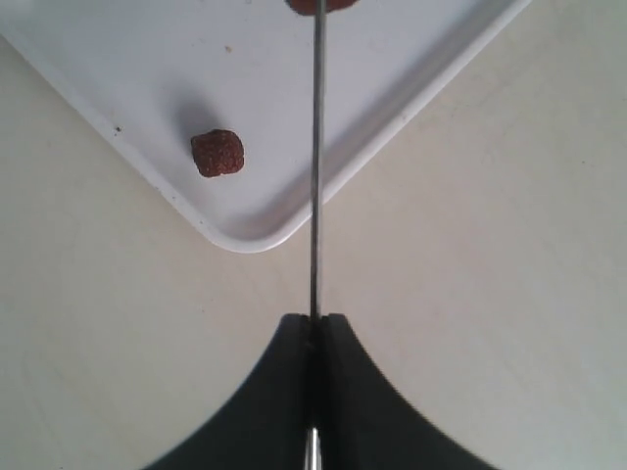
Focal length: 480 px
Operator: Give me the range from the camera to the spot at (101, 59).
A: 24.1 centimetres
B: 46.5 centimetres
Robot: A: 24.1 centimetres
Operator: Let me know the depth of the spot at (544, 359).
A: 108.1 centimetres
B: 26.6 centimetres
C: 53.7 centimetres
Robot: B: 26.6 centimetres
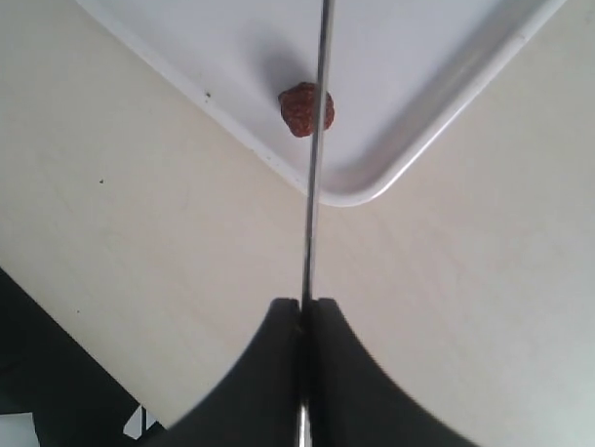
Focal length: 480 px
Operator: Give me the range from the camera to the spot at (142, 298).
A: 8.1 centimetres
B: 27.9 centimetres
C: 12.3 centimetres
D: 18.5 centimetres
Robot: B: 27.9 centimetres
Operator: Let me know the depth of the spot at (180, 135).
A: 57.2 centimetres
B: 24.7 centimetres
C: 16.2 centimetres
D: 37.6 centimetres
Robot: B: 24.7 centimetres
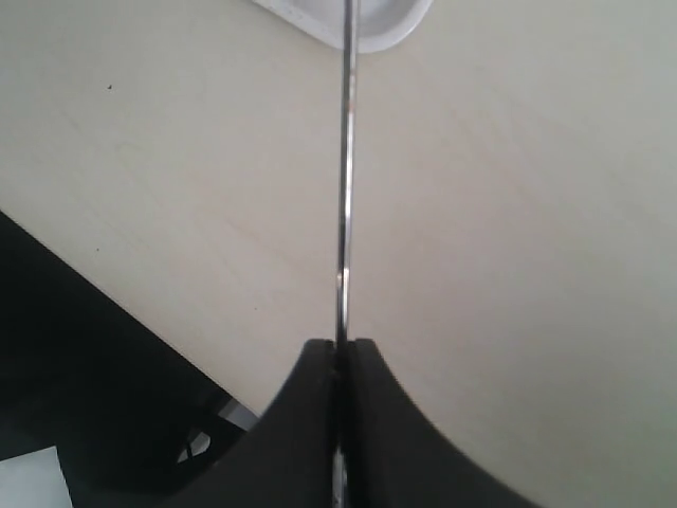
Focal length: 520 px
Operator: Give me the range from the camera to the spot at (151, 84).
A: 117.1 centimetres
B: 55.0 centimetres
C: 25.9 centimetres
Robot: C: 25.9 centimetres
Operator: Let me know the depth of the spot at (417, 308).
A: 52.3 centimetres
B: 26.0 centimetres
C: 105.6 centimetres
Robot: B: 26.0 centimetres
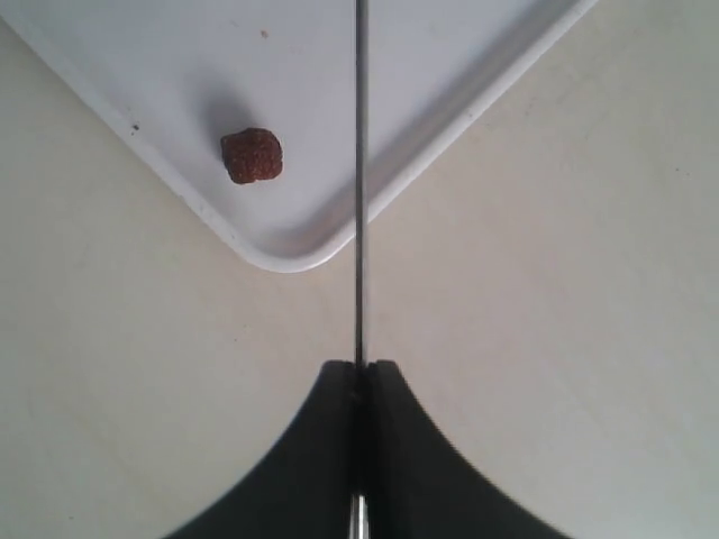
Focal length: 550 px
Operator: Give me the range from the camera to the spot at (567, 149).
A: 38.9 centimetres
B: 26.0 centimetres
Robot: B: 26.0 centimetres
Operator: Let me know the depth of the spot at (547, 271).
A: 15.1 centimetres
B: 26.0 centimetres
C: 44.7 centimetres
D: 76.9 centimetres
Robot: B: 26.0 centimetres
